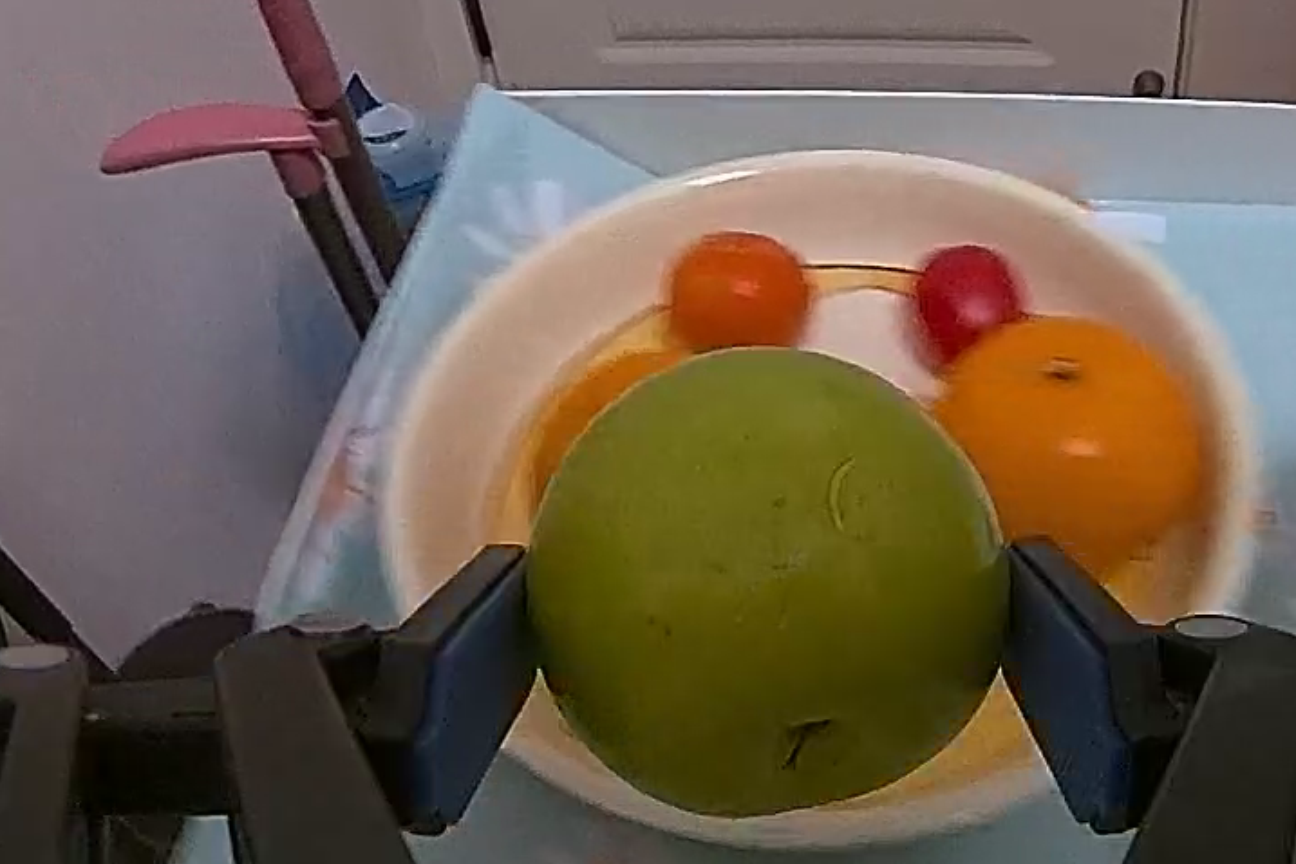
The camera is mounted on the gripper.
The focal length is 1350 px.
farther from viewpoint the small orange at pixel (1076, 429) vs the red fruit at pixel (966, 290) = The red fruit.
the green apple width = 4.9 cm.
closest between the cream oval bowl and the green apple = The green apple.
